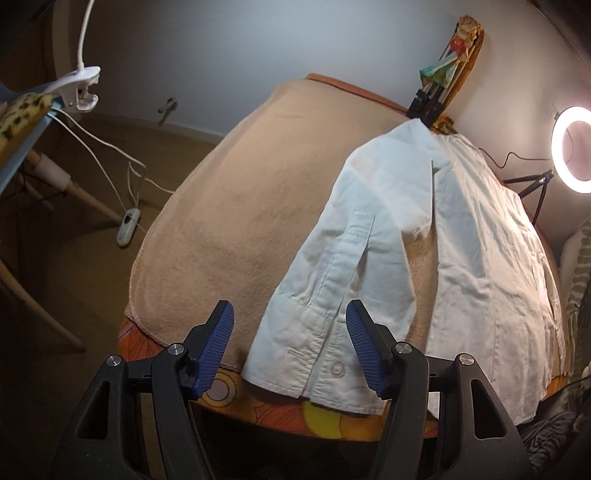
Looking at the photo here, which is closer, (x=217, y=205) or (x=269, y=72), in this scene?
(x=217, y=205)

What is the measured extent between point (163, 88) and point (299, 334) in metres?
0.831

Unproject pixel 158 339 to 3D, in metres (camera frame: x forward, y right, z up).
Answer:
(0.120, -0.085, -0.061)

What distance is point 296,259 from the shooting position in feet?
0.508

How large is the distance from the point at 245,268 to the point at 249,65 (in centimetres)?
57.3

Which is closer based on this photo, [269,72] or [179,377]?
[179,377]

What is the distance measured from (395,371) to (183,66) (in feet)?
2.599

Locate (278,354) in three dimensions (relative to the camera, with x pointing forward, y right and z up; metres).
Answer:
(0.122, -0.007, -0.064)

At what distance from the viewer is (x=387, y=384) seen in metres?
0.062

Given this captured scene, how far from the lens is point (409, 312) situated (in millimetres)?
146

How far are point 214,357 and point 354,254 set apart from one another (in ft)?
0.377

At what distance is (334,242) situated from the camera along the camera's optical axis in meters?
0.165

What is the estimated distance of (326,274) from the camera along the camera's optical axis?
15.2cm

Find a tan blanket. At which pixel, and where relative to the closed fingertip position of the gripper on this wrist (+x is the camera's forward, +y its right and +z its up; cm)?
[240, 207], offset (5.3, -4.1, 6.5)

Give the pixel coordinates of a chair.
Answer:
[22, 148]

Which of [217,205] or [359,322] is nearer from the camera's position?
[359,322]

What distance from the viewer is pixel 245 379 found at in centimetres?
11.7

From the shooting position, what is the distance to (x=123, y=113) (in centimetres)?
64.4

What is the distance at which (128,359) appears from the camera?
0.108 meters
